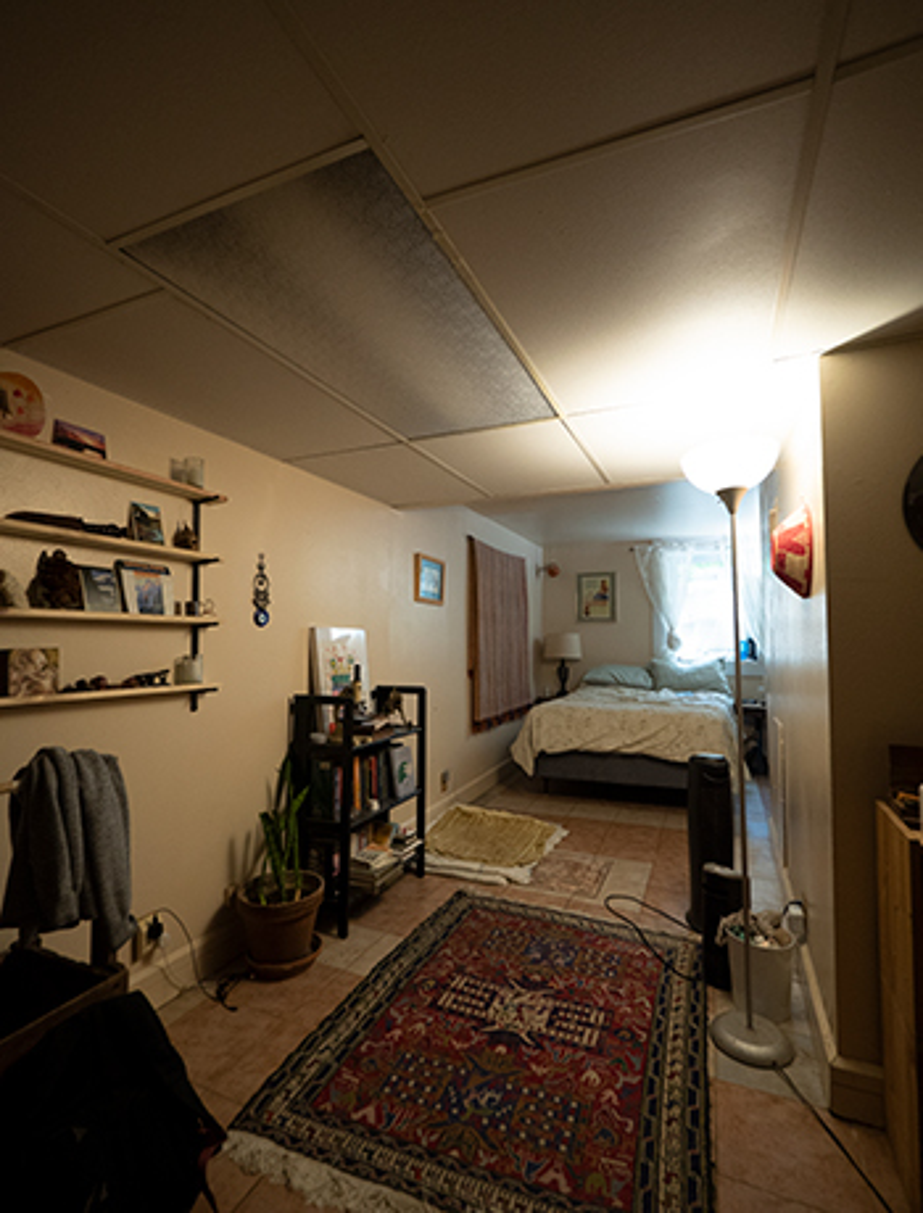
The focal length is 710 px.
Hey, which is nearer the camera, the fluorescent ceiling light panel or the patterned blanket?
the fluorescent ceiling light panel
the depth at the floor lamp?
2.13 m
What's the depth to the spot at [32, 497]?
1.99 m
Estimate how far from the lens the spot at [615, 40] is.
1.13 m
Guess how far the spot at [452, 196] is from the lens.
1.38 m
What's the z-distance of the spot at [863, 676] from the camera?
1.88 m
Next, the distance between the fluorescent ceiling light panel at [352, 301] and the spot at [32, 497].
1.07 m
